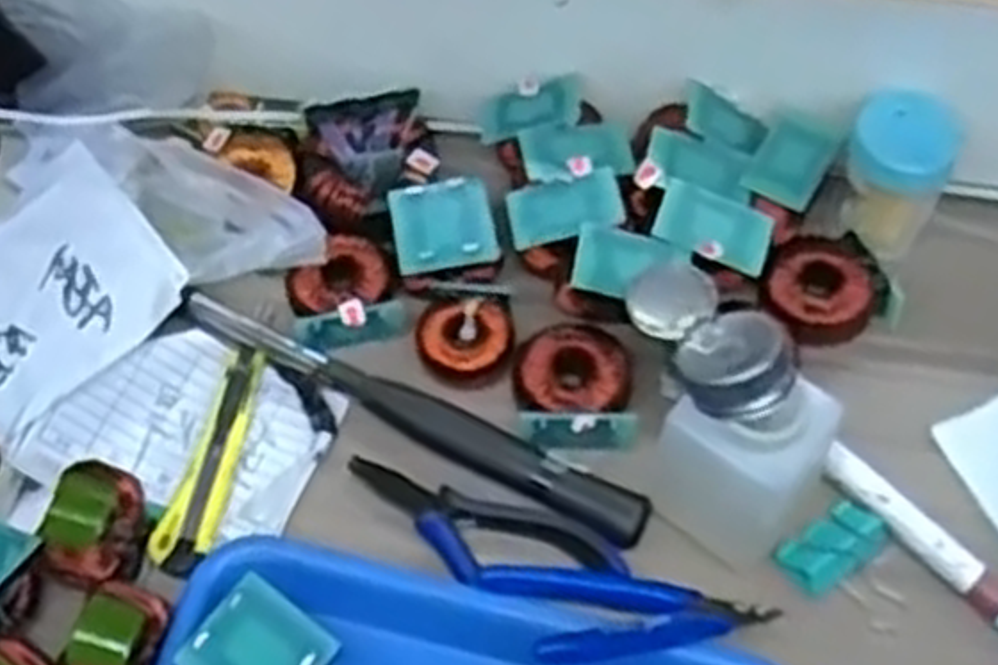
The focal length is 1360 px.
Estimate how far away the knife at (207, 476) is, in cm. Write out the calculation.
Opposite edges: (265, 360), (166, 573)
True span across the view ~ 10.5 cm
Apparent span = sqrt((265 - 166)**2 + (573 - 360)**2) = 235 px
Depth = focal length * true span / apparent span = 1360 * 10.5 / 235 = 60.8 cm
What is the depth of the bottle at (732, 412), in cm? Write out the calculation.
Opposite edges: (710, 277), (711, 554)
True span across the view ~ 11.1 cm
Apparent span = sqrt((711 - 710)**2 + (554 - 277)**2) = 277 px
Depth = focal length * true span / apparent span = 1360 * 11.1 / 277 = 54.5 cm
